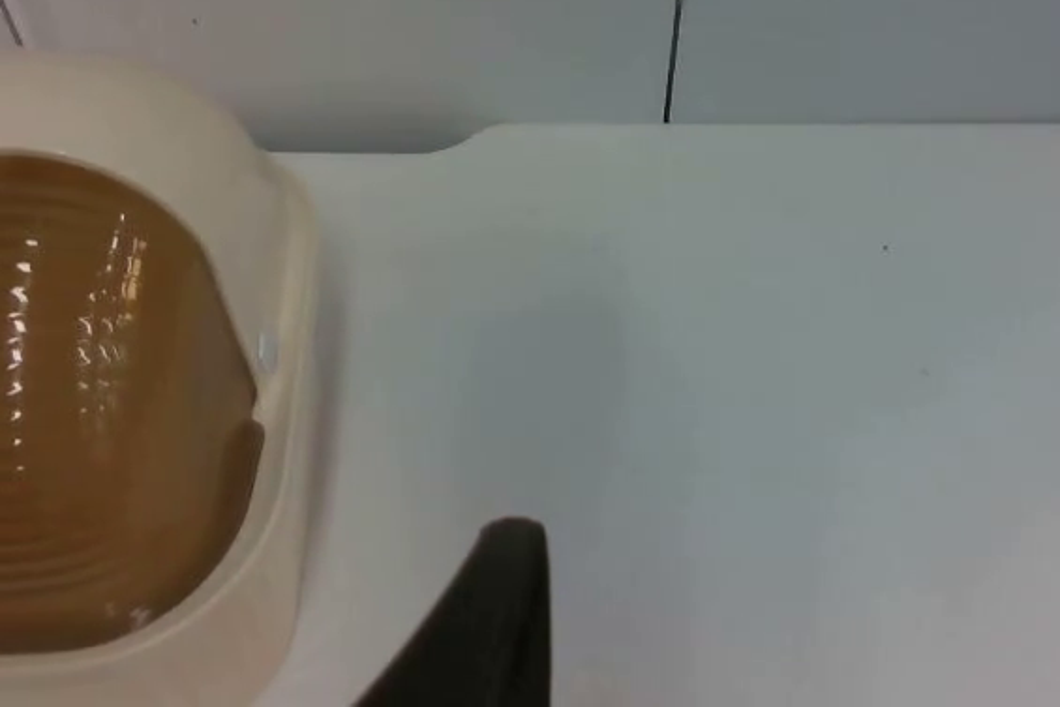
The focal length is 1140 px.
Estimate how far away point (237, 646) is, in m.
0.44
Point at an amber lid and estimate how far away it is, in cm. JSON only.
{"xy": [132, 439], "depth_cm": 38.0}
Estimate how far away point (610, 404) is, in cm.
60.7
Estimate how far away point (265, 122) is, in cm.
74.7
